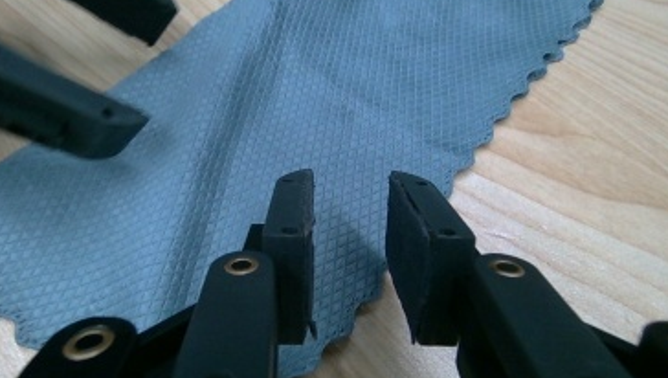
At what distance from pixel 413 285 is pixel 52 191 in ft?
0.394

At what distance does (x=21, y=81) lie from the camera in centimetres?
9.6

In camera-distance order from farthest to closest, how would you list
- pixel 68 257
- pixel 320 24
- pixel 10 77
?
pixel 320 24 > pixel 68 257 > pixel 10 77

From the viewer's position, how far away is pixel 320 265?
0.115 m

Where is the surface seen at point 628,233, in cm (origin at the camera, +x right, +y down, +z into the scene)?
(8.9, 1.4, 12.4)

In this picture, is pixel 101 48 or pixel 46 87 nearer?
pixel 46 87

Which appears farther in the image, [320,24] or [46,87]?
[320,24]

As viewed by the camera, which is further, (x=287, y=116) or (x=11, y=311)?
(x=287, y=116)

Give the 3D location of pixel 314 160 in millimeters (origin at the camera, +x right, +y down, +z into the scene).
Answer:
(-7, -10, 135)

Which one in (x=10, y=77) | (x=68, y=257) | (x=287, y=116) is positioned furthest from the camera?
(x=287, y=116)

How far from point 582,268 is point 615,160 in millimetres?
45

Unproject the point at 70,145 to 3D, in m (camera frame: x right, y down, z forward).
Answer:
(-0.079, -0.013, 0.116)

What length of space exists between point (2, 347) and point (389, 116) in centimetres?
13.7

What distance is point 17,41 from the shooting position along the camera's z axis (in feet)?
0.546

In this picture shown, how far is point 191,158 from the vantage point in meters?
0.134

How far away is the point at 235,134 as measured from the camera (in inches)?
5.54

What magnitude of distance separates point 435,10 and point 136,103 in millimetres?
132

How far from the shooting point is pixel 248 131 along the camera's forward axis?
0.142 metres

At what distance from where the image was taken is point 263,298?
0.201 ft

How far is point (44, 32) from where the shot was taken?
0.555 ft

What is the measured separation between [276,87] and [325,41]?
3.2 cm

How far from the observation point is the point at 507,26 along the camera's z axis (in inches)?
6.79

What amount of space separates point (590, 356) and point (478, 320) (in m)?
0.017
